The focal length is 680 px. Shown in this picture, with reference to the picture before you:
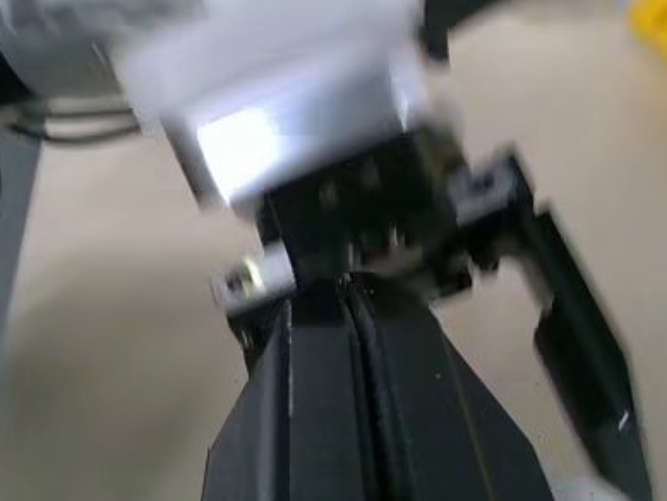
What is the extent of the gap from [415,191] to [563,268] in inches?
1.35

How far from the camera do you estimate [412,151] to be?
12.9 centimetres

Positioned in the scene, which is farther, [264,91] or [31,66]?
[31,66]

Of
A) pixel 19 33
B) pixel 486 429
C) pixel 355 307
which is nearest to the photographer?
pixel 486 429

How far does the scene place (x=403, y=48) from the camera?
0.104 m

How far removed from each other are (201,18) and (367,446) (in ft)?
0.238

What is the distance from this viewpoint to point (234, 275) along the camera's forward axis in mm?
144

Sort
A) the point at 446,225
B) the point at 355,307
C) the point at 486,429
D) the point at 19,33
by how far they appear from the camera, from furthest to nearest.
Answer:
the point at 19,33 > the point at 446,225 > the point at 355,307 > the point at 486,429

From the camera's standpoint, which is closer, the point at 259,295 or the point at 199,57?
the point at 199,57

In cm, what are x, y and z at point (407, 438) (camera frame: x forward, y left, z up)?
(6.3, -0.7, -1.7)

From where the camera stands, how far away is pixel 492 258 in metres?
0.152

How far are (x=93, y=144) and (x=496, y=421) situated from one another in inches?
13.27

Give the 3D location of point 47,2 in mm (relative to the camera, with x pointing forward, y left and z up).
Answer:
(199, 87, 75)

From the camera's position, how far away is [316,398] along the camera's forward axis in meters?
0.066

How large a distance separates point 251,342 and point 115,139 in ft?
0.824

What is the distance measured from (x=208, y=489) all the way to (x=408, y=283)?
3.64 inches

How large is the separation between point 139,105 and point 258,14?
2.4 centimetres

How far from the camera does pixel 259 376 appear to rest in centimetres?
7.2

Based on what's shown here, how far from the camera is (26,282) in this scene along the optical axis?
0.298 meters

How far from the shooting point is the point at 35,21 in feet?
0.680

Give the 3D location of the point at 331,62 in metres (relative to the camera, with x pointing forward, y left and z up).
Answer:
(0.103, 0.000, 0.029)

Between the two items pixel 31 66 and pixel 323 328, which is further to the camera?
pixel 31 66

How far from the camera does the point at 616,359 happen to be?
129 millimetres
